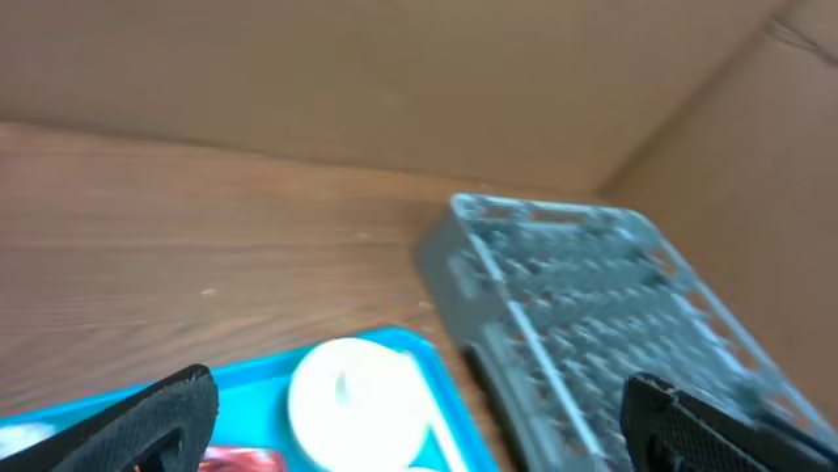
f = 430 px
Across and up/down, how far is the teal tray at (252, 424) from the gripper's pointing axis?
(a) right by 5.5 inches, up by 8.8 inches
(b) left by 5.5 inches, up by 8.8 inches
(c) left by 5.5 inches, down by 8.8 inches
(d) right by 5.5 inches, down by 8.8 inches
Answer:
c
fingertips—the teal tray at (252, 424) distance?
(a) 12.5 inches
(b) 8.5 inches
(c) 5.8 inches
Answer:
a
